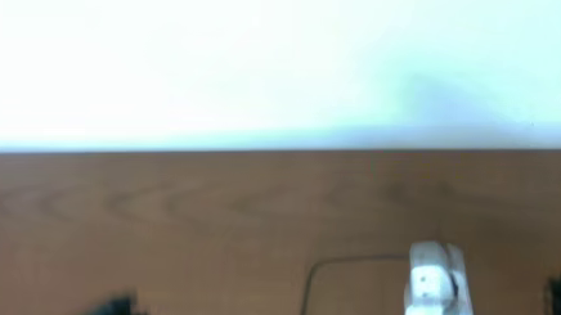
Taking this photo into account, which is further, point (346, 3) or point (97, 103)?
point (97, 103)

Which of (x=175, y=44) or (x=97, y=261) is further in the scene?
(x=97, y=261)

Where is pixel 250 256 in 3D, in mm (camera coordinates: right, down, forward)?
(-39, 135, 577)

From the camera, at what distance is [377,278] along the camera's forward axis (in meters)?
0.528

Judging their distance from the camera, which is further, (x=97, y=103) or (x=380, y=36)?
(x=97, y=103)

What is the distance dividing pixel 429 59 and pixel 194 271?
0.418 m

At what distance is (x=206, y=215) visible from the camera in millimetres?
631

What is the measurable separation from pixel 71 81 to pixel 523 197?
66.9cm

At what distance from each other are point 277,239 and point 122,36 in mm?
334

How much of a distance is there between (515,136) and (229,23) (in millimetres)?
449

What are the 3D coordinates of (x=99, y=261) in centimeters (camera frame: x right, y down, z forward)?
(-24.9, 14.6, 60.9)

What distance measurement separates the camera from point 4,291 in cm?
60.4

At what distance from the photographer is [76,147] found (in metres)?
0.747

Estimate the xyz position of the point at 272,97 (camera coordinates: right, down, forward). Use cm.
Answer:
(-1.0, -8.6, 60.5)

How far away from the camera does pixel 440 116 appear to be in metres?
0.592

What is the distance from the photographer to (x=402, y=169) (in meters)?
0.629

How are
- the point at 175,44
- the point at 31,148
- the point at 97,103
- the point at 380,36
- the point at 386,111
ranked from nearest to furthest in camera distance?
the point at 380,36, the point at 175,44, the point at 386,111, the point at 97,103, the point at 31,148

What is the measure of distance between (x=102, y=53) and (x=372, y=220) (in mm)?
430

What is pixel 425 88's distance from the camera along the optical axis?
55.6cm

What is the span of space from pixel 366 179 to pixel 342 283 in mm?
169

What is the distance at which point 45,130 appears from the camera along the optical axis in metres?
0.723

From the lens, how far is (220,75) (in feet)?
1.921

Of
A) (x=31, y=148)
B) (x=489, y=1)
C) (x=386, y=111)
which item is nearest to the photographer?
(x=489, y=1)
